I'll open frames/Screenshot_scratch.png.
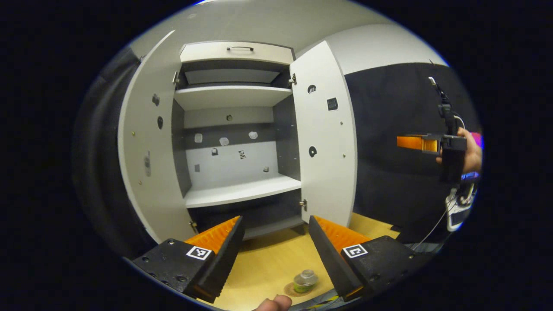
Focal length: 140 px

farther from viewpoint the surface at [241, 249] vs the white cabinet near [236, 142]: The white cabinet near [236, 142].
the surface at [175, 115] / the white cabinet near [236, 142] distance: 14 inches.
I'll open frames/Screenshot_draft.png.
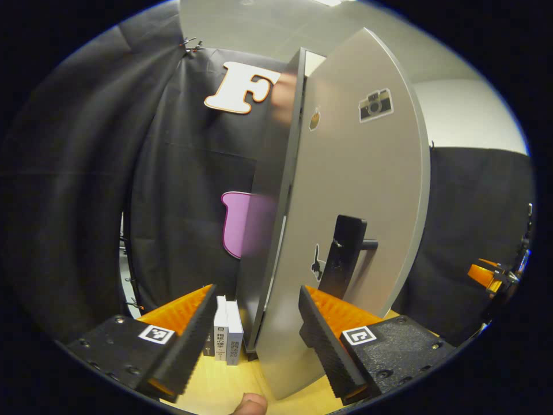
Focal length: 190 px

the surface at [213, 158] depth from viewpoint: 23 inches.
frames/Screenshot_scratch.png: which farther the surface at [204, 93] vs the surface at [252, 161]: The surface at [252, 161].
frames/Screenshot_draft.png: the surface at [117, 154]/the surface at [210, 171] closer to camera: The surface at [117, 154].
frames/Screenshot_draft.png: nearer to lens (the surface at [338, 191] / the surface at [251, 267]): The surface at [338, 191].
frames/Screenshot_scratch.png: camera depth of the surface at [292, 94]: 21 inches.
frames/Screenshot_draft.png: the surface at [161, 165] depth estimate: 20 inches.
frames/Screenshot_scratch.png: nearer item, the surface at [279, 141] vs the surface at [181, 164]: The surface at [181, 164].
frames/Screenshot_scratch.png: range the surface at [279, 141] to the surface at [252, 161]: 8 inches.
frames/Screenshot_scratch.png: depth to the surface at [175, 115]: 16 inches.
